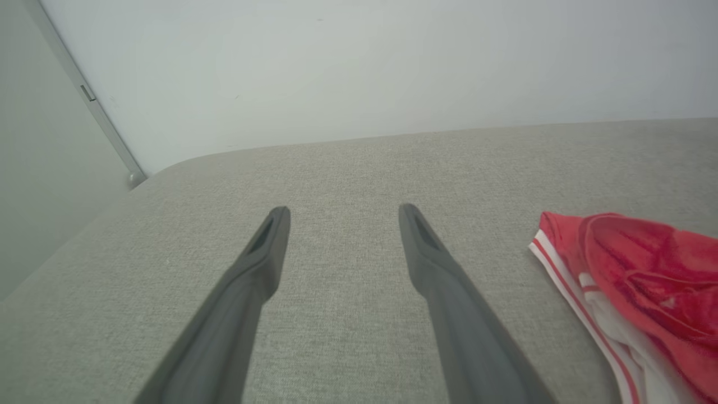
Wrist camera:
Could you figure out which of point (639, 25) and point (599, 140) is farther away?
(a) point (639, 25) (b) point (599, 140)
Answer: (a)
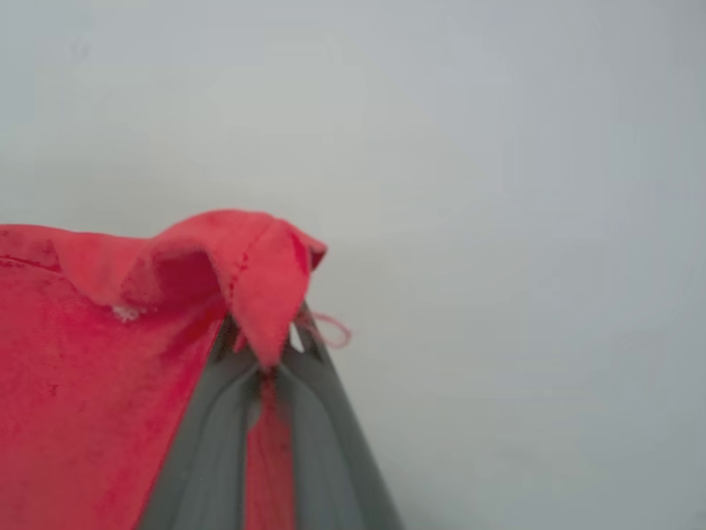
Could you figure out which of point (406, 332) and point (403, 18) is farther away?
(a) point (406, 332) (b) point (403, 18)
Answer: (a)
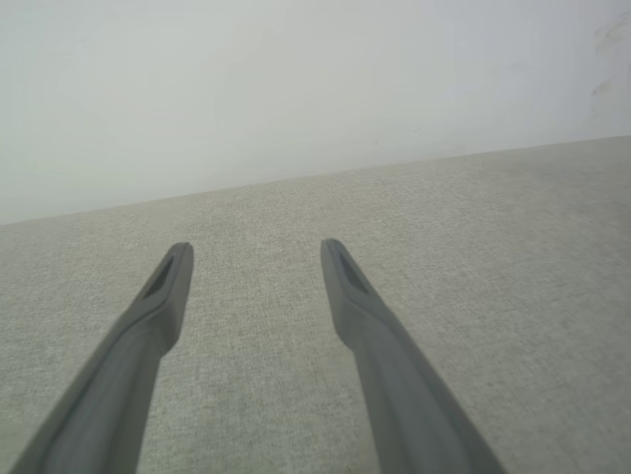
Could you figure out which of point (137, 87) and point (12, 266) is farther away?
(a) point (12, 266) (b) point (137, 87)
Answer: (b)
